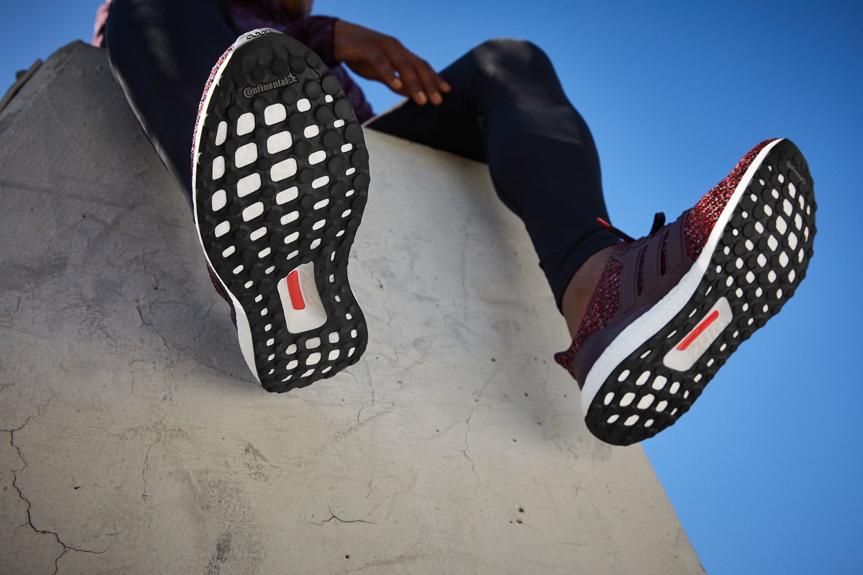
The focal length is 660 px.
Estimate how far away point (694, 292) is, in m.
0.587
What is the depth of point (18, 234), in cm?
67.6
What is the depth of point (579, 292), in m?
0.707
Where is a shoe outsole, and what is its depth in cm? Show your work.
Pixel: (280, 206)
Endpoints: (265, 30), (298, 384)
Apparent size = √((298 - 265)² + (384 - 30)²) = 356 px
Physical size ≈ 28.0 cm
Distance from the camera = focal length × physical size / apparent size = 660 × 28.0 / 356 = 51.9 cm
